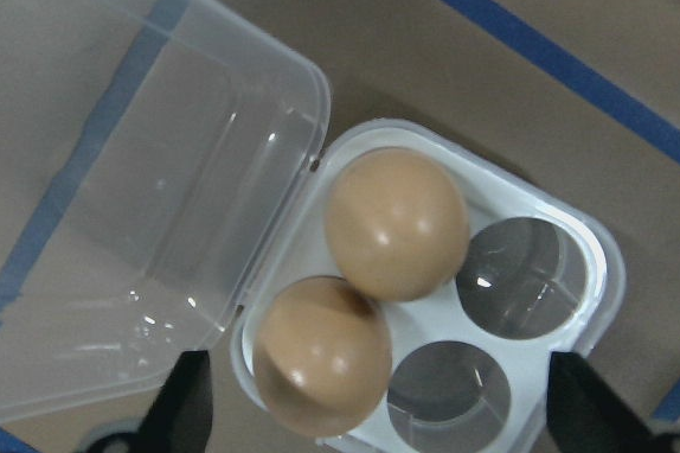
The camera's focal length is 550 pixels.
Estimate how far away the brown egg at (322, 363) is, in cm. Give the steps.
Actual span: about 4.6 cm
Edge pixels: (322, 276), (322, 435)
Span in pixels = 435 - 276 = 159 px
Depth = focal length * actual span / span in pixels = 550 * 4.6 / 159 = 15.9 cm
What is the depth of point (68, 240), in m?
0.208
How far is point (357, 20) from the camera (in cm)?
19.7
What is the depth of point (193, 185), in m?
0.204
